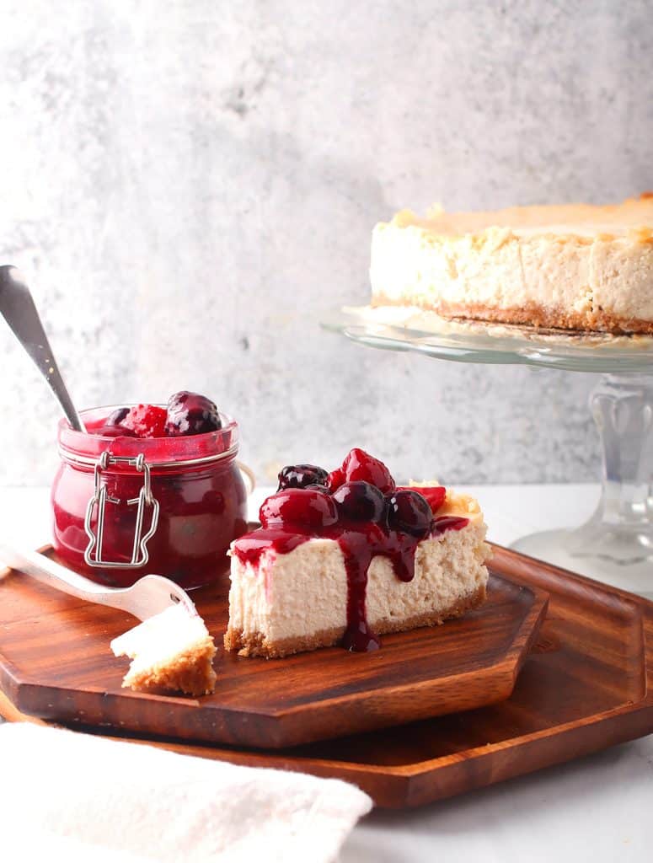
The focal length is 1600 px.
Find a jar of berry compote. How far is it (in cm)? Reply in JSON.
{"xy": [147, 501], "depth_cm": 68.9}
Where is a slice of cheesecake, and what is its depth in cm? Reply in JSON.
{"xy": [354, 564], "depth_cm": 64.7}
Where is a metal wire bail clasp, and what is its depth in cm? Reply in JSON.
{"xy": [101, 505], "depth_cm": 68.9}
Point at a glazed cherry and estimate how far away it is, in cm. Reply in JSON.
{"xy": [298, 509], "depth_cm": 64.6}
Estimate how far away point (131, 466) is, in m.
0.69
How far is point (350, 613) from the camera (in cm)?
65.3
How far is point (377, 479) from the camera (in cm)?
67.5
